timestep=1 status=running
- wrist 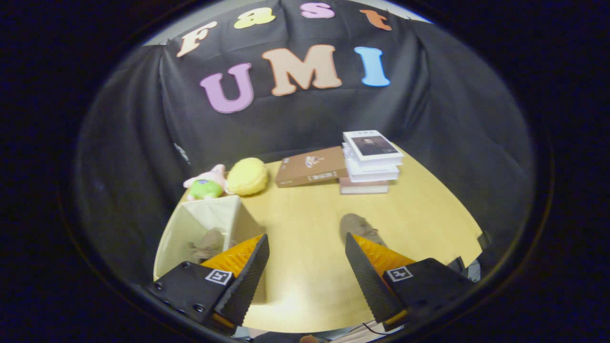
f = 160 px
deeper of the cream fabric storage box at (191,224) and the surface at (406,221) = the surface at (406,221)
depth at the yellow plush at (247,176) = 53.1 centimeters
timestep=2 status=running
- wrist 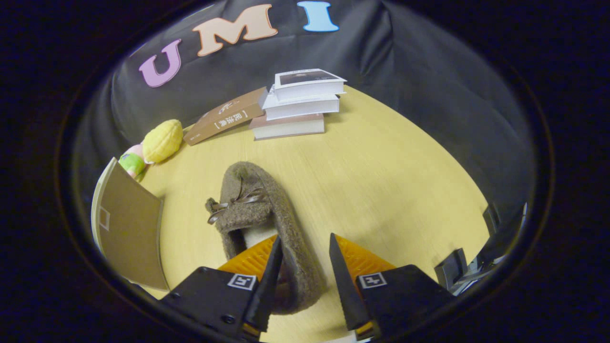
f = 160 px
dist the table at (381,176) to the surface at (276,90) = 30.8 centimeters
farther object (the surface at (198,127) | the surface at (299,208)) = the surface at (198,127)
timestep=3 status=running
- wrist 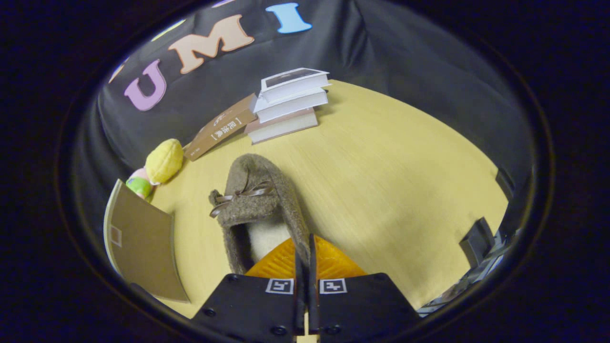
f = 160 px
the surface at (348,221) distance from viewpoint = 18.8 centimeters
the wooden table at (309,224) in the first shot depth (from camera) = 44.2 centimeters
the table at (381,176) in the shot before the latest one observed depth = 25.0 centimeters
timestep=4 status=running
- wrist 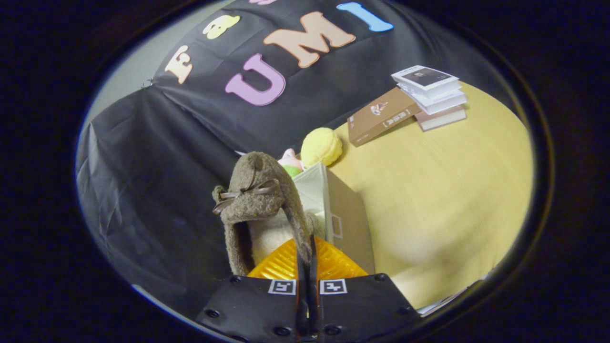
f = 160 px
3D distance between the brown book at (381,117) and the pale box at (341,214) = 38.9 centimeters
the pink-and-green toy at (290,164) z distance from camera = 58.2 centimeters
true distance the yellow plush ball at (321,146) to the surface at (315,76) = 48.6 centimeters
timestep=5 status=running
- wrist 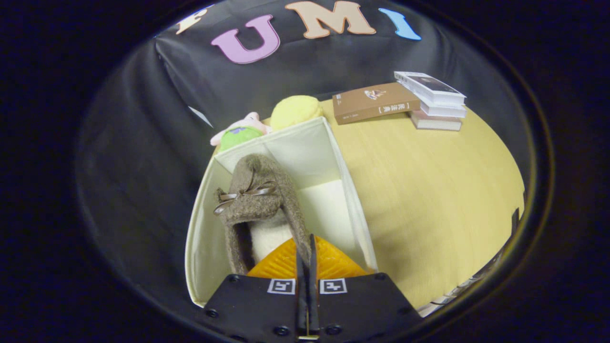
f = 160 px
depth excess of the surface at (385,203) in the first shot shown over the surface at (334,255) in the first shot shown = 11.2 centimeters
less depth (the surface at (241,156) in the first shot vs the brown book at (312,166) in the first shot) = the brown book at (312,166) in the first shot
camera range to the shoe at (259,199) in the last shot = 13.7 centimeters
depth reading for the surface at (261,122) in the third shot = 34.0 centimeters
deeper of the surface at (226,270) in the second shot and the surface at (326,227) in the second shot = the surface at (326,227) in the second shot
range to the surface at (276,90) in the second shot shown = 30.2 centimeters
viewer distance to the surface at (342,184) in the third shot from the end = 22.6 centimeters
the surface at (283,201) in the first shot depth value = 52.5 centimeters
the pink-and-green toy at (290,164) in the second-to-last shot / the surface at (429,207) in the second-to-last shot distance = 47.7 centimeters
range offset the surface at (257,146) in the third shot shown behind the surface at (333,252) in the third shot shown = 24.5 centimeters
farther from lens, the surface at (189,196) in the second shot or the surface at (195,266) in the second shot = the surface at (189,196) in the second shot
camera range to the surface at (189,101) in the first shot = 59.9 centimeters
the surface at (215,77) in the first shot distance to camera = 55.6 centimeters
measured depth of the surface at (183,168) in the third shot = 38.7 centimeters
